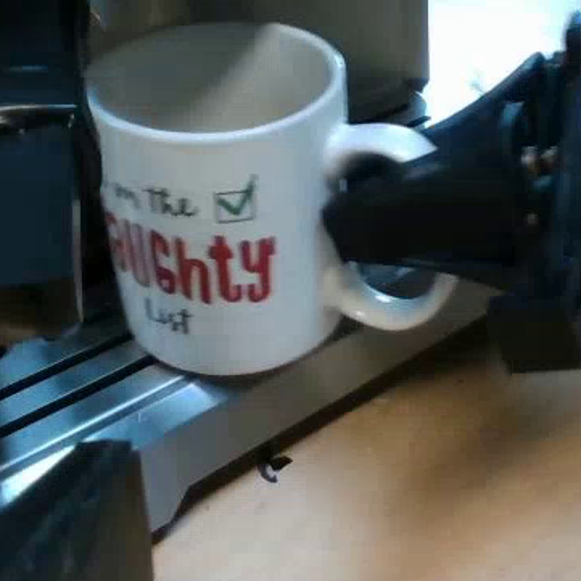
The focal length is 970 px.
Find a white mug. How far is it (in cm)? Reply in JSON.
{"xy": [230, 140], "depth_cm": 27.0}
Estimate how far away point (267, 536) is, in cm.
35.2
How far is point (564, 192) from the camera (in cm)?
23.6
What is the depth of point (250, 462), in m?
0.377
